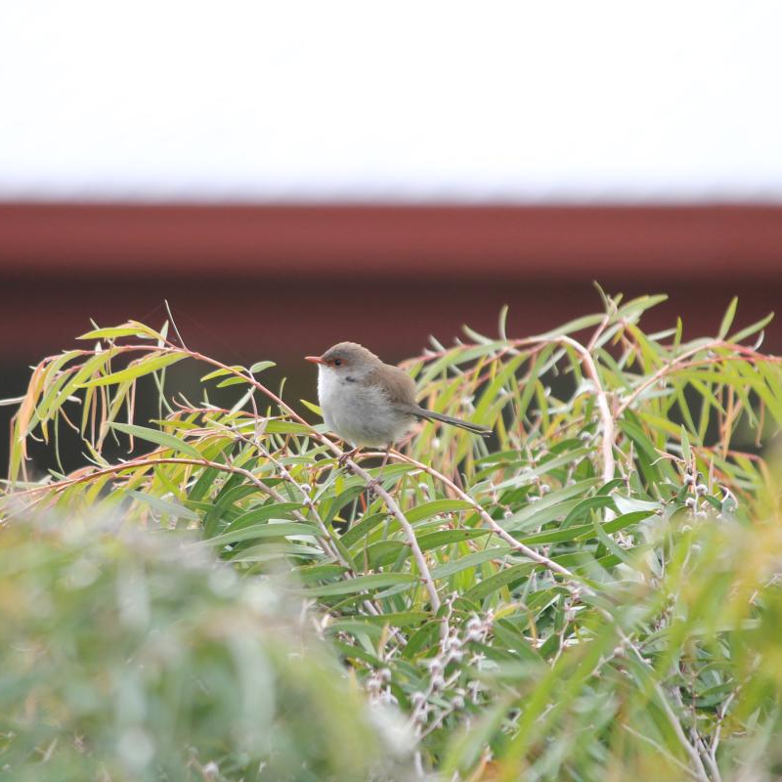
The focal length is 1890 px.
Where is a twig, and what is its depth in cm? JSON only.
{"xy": [487, 517], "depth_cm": 110.4}
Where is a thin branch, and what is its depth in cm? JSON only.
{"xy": [405, 529], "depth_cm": 107.8}
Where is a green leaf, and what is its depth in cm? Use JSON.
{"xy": [360, 584], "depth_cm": 108.8}
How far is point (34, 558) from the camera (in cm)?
92.4
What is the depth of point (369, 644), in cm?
106.3
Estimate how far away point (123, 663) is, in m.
0.90
